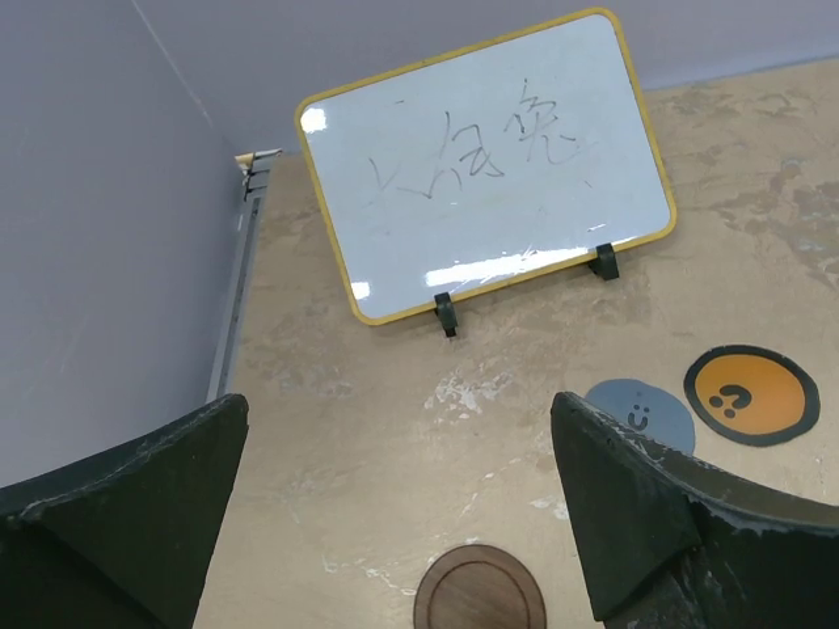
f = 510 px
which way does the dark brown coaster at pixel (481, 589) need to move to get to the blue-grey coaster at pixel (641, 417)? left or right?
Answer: Right.
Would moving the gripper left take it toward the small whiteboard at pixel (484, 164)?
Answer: No.
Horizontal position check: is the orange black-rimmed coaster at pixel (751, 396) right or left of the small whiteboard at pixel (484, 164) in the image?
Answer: Right.
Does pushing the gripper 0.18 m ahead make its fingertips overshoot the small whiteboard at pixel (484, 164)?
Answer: No.
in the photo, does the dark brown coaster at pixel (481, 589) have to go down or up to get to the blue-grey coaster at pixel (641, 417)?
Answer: Up.
